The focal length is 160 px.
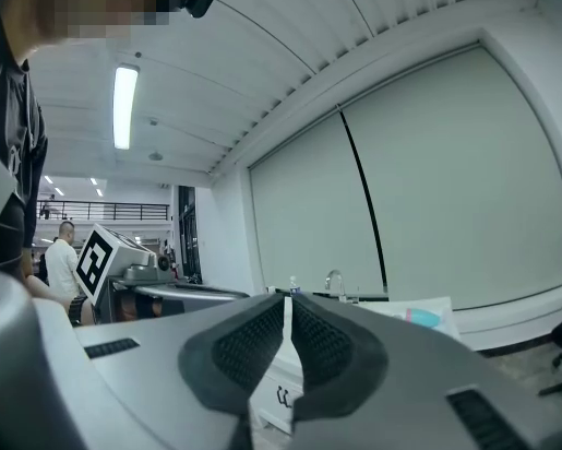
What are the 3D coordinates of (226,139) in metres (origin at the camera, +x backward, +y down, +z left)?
(-2.308, -1.332, 0.864)

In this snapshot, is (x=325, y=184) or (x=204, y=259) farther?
(x=204, y=259)

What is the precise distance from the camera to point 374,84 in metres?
1.175

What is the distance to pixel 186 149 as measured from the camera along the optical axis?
7.540 ft

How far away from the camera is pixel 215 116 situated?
5.870 feet

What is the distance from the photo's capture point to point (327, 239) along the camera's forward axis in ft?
5.809

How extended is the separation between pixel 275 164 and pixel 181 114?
1.424 meters

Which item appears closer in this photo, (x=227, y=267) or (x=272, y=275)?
(x=272, y=275)

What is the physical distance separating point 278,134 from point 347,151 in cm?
96.6

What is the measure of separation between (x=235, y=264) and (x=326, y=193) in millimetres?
2053

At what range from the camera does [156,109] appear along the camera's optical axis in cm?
140.1

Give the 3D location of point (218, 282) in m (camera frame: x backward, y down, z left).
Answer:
(-3.449, 1.279, 1.372)

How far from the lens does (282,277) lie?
233.6cm

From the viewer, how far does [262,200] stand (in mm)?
2534

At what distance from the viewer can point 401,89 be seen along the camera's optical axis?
103.3 cm

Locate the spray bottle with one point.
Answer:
(425,317)

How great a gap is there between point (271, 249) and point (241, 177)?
129.3cm

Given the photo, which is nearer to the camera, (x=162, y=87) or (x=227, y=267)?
(x=162, y=87)
